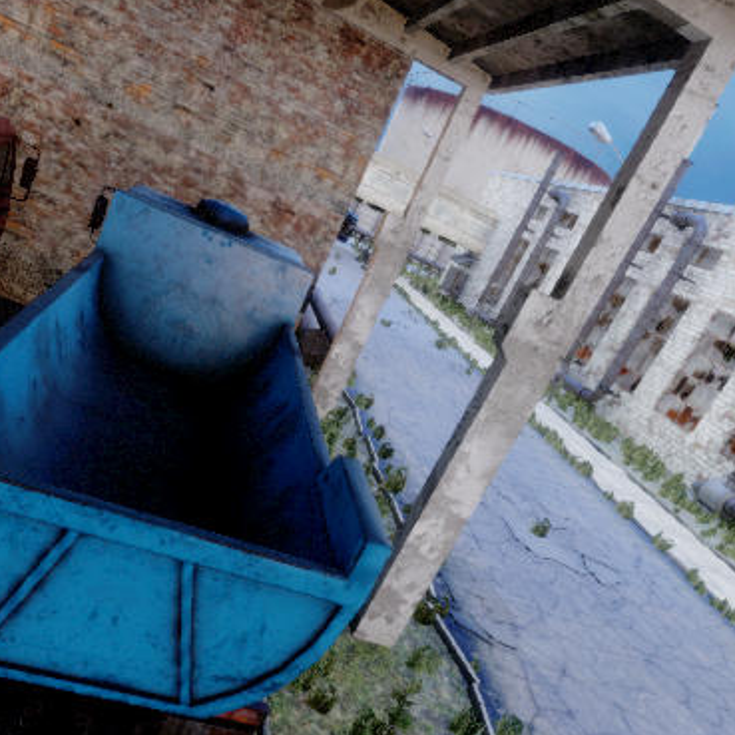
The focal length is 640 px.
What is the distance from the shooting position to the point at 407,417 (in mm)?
18305

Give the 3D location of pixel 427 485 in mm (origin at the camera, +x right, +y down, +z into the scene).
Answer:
(707, 1462, 7768)

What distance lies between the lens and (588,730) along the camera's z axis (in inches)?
338

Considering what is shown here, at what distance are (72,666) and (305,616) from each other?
1442 millimetres

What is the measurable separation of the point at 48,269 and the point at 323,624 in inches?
467

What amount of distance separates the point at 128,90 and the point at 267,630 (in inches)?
462

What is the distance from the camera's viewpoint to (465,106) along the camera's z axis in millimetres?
12998

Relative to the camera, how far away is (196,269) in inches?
338

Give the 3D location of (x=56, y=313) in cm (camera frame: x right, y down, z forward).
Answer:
(-307, -51, 612)

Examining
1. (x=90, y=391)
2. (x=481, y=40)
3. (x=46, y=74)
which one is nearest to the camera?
(x=90, y=391)

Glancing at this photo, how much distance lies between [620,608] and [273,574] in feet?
37.0

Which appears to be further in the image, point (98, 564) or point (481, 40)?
point (481, 40)

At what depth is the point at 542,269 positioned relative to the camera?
173 feet

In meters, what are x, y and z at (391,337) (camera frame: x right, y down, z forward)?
(0.97, -1.21, 28.42)

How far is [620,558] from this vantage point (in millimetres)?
15427

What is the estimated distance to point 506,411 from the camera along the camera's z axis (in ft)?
24.2

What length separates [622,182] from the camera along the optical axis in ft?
22.5

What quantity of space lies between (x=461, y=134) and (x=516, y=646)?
31.3 ft

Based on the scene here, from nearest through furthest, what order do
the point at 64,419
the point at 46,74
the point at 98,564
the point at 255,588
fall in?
1. the point at 98,564
2. the point at 255,588
3. the point at 64,419
4. the point at 46,74

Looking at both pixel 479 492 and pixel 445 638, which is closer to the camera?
pixel 479 492

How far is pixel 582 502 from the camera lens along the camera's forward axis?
1826cm

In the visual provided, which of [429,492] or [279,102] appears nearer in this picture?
[429,492]

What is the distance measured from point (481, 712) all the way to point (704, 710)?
5.62 metres
